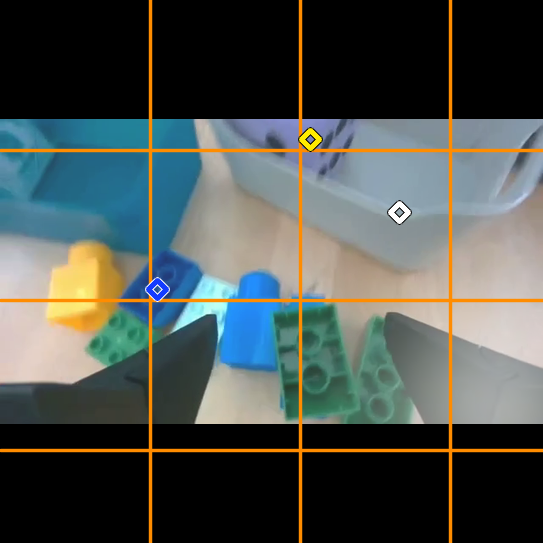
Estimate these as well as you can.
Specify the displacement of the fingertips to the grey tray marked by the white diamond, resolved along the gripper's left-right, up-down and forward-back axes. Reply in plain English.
Should be 5.6 centimeters to the right, 3.7 centimeters up and 5.1 centimeters forward.
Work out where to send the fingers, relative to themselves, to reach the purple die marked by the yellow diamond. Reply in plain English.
Roughly 1.2 centimeters to the right, 7.5 centimeters up and 8.7 centimeters forward.
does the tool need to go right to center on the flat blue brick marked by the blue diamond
No.
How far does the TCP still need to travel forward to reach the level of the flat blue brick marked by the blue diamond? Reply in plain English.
Roughly 6.7 centimeters ahead of the tips.
